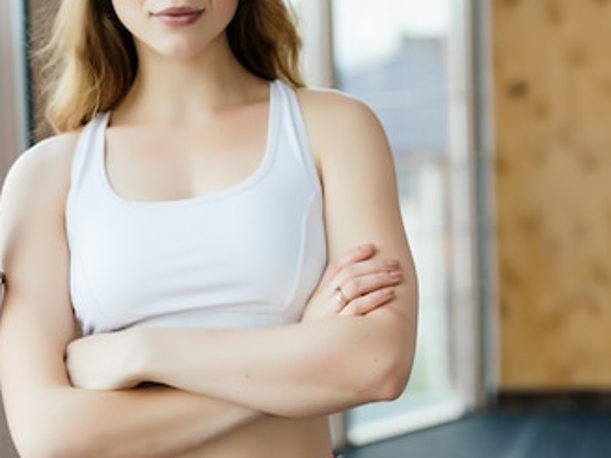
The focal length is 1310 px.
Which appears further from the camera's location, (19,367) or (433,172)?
(433,172)

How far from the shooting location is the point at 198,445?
1499 millimetres

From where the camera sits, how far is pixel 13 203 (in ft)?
5.07

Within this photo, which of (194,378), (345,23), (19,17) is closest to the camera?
(194,378)

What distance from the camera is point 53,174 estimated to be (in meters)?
1.55

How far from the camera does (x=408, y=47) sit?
4.97 metres

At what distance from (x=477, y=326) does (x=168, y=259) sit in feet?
12.5

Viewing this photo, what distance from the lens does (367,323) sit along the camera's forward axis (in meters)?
1.50

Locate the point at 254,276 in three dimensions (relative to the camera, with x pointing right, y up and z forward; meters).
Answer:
(-0.06, -0.05, 1.48)

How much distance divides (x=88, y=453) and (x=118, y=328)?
0.15 m

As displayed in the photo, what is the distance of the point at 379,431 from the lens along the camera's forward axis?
16.1 ft

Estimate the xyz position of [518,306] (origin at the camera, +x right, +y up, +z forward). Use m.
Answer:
(0.84, -0.31, 5.15)

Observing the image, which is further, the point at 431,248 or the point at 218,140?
the point at 431,248

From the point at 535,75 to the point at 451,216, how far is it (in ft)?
2.11

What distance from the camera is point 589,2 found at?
4.99 meters

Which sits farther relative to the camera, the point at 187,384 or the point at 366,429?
the point at 366,429

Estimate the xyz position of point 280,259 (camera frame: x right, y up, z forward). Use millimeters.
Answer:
(-28, -34, 1484)

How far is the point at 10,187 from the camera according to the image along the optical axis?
5.12 feet

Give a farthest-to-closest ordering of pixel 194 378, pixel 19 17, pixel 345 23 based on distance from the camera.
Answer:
pixel 345 23, pixel 19 17, pixel 194 378

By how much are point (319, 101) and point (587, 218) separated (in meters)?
3.67

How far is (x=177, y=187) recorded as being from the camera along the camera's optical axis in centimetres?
153

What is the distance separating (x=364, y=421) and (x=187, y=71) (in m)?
3.47

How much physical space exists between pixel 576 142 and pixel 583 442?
1.15 meters
